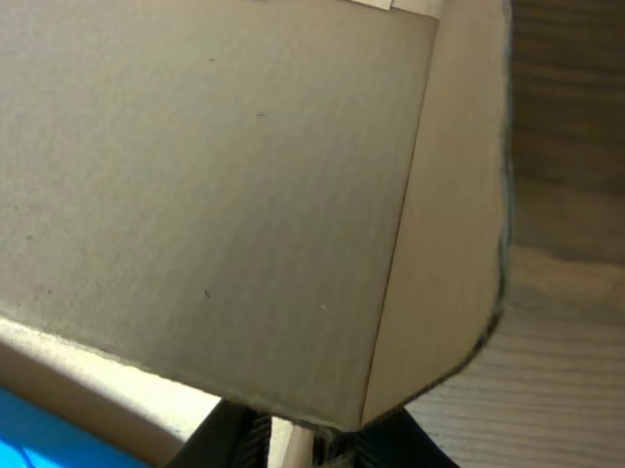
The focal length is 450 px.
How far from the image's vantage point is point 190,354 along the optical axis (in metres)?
0.08

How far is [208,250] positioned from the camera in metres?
0.09

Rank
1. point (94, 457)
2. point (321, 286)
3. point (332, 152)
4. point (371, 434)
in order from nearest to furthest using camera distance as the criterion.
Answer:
1. point (371, 434)
2. point (321, 286)
3. point (332, 152)
4. point (94, 457)

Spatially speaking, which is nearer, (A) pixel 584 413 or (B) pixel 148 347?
(B) pixel 148 347

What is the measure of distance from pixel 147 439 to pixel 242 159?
0.394 feet

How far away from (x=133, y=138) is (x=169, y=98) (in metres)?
0.02

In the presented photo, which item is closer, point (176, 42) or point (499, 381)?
point (176, 42)

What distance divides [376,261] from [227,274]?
0.03 meters

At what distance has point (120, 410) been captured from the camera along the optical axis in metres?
0.17

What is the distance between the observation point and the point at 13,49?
0.12m

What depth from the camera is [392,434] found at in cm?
6.7

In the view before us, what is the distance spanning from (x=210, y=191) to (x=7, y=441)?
0.12 meters

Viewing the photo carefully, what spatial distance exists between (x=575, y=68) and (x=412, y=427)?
0.15 m

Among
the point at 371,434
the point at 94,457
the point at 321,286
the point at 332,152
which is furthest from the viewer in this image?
the point at 94,457

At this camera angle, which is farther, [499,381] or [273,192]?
[499,381]

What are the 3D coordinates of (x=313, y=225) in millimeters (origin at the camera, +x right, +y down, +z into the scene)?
(0, -2, 99)

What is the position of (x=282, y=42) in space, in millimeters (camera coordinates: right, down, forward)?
(-9, -60, 141)

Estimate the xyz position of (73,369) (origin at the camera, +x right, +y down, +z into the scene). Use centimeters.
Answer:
(-9.0, 5.1, 16.6)

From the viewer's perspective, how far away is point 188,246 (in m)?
0.09

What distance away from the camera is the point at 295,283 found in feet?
0.29

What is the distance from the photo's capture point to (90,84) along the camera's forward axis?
116 millimetres

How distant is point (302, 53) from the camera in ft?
0.46

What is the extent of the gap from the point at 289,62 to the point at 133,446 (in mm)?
148
